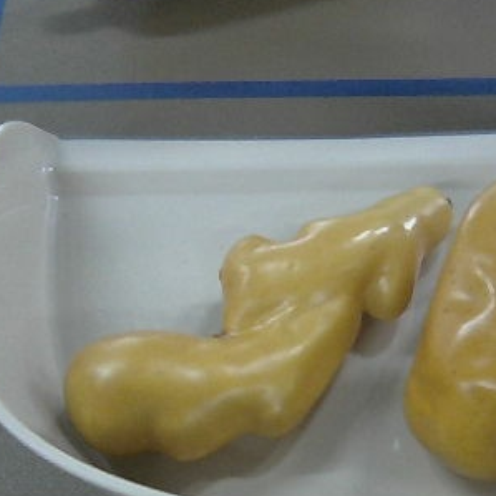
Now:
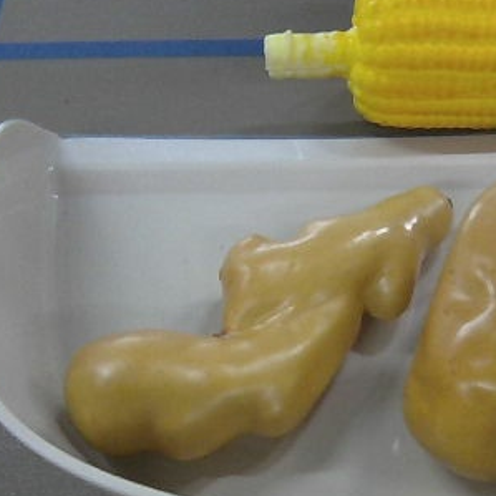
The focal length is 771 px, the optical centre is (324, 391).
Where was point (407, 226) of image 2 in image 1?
moved
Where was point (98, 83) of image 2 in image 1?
[86, 121]
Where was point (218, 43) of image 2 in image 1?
[199, 83]
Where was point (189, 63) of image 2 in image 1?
[172, 102]
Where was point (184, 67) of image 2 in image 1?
[168, 105]
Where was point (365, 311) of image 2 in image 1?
moved
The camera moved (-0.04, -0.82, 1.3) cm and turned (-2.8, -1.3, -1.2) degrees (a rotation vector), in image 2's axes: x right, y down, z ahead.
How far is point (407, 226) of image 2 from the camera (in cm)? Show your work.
Same point in image 1: it moved, so can't triangulate
Estimated depth ≈ 22.6 cm
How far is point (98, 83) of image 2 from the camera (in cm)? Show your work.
Same point in image 1: (86, 121)
Lens distortion: small
Corrected for the turn = (86, 121) rotated by (2.8, 1.3, 1.2) degrees = (107, 75)
Disparity in x = 107 − 98 = 9 px, too small to triangulate
Estimated depth ≈ 30.4 cm
